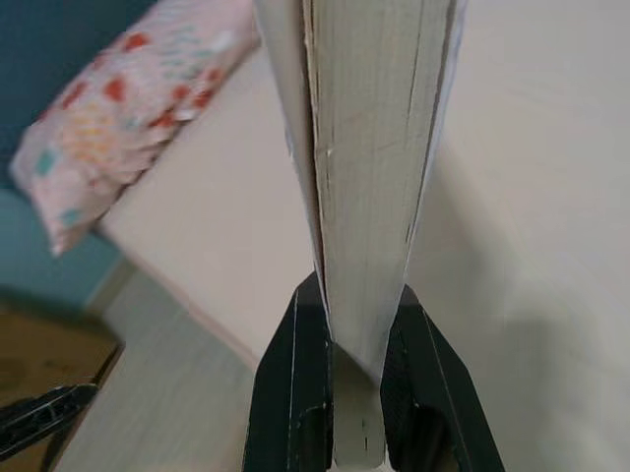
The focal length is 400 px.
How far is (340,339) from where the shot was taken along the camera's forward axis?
76mm

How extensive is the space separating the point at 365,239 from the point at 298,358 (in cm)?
2.4

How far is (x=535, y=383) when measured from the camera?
0.26 m

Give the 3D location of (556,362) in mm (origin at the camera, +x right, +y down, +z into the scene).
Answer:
(159, 88, 262)

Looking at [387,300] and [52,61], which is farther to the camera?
[52,61]

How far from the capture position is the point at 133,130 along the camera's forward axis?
733 mm

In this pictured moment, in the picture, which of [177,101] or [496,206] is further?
[177,101]

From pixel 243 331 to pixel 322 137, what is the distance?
15.45 inches

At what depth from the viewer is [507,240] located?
12.57 inches

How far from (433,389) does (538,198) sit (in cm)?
31.7

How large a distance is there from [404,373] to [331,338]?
14mm

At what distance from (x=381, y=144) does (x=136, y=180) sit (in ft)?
2.57

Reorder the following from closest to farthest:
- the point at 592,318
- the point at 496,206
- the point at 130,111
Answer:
the point at 592,318
the point at 496,206
the point at 130,111

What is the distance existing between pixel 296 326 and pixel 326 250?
0.74 inches

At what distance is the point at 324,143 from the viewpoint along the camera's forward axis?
0.06m

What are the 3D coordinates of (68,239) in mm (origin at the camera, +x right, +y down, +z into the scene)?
(-455, 18, 728)

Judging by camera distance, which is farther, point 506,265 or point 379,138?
point 506,265

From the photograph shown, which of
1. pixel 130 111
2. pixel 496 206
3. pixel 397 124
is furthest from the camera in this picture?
pixel 130 111

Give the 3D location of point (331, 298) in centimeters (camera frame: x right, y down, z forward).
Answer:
(0.3, 1.2, 7.0)

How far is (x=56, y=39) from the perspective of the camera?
0.89m

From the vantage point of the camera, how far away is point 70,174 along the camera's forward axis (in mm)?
724

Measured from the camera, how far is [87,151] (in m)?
0.73

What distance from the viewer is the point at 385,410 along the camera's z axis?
0.08 m
